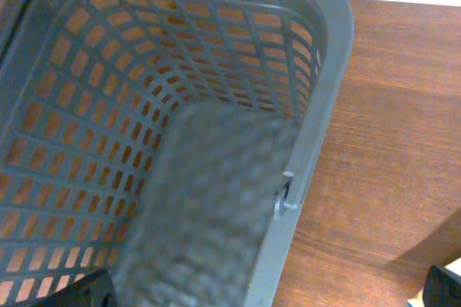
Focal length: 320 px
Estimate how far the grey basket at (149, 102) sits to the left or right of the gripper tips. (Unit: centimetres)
left 17.8

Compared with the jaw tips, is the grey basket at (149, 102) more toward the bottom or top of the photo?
top

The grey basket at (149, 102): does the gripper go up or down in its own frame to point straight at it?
down

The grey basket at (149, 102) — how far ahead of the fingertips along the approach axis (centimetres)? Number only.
38.6

